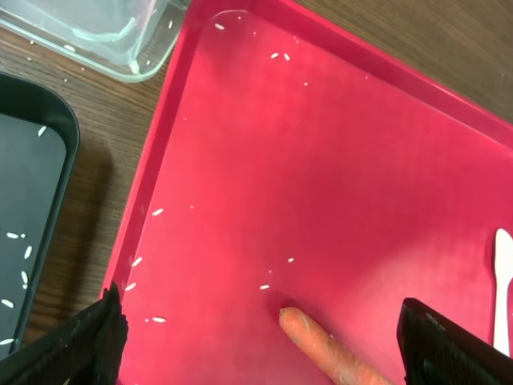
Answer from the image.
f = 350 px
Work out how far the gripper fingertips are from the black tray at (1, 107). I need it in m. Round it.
about 0.18 meters
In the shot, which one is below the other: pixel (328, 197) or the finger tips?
the finger tips
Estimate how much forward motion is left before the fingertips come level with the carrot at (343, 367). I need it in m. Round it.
about 0.09 meters
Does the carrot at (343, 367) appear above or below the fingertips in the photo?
below
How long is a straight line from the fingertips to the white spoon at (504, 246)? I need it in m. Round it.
about 0.35 meters
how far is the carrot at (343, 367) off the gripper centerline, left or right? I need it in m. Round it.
0.06 meters to the right
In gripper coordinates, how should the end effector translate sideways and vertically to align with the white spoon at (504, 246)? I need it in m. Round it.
0.24 meters to the right; 0.13 meters down
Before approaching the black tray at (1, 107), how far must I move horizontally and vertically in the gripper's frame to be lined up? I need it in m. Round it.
0.14 meters to the left; 0.03 meters up
